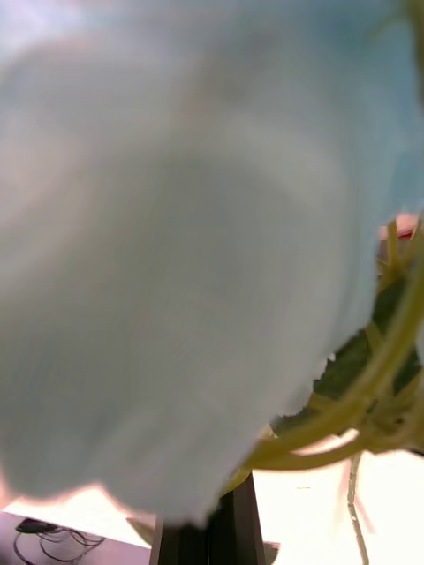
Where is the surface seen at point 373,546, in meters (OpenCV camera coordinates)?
(0.158, 0.257, 0.332)

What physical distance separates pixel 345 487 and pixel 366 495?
20mm

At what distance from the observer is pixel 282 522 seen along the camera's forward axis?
33.5 cm

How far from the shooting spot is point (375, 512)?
0.314m

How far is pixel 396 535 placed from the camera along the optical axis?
0.322m

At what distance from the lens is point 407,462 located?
287mm

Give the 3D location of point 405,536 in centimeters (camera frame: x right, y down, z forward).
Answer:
(18.3, 23.8, 32.1)

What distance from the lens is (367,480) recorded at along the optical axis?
0.987 ft

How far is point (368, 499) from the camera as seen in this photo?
309 mm

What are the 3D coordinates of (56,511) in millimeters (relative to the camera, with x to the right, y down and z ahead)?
(-168, 252, 377)

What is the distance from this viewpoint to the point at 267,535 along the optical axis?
13.60 inches

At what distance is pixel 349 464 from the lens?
0.297 m

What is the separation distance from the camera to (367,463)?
0.293 m
